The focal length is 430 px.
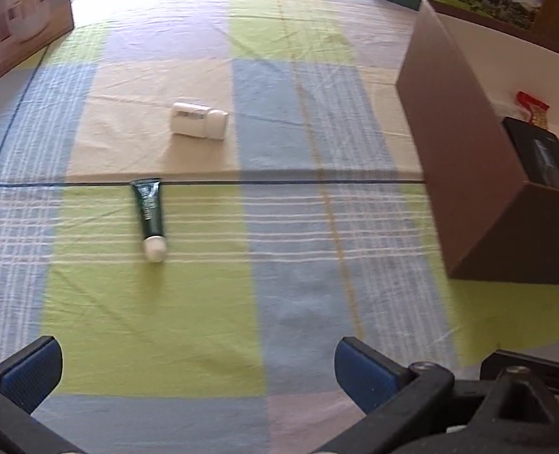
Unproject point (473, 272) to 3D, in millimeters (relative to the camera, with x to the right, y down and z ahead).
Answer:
(156, 34, 317)

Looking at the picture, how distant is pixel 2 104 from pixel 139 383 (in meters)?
0.313

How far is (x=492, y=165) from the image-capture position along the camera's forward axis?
0.270 m

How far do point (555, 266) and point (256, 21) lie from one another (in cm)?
43.0

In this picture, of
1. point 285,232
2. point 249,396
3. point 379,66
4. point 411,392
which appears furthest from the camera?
point 379,66

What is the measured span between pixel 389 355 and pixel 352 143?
0.199 meters

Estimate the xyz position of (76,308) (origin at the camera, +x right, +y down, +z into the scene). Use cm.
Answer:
(-13.4, 5.5, 26.0)

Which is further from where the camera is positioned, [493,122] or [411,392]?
[493,122]

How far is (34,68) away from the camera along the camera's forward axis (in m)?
0.391

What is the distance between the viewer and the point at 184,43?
44.7 centimetres

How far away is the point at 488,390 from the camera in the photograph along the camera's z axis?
9.1 centimetres

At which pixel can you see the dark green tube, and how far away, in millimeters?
(151, 216), 307 millimeters

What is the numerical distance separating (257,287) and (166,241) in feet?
0.240

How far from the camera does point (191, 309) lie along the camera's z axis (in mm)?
276

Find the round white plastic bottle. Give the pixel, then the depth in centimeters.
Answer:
[199, 121], 34.6 centimeters

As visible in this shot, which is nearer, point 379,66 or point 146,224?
point 146,224

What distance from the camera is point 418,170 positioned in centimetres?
39.0

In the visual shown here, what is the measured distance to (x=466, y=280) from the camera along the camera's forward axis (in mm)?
328

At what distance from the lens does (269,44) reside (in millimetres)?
470
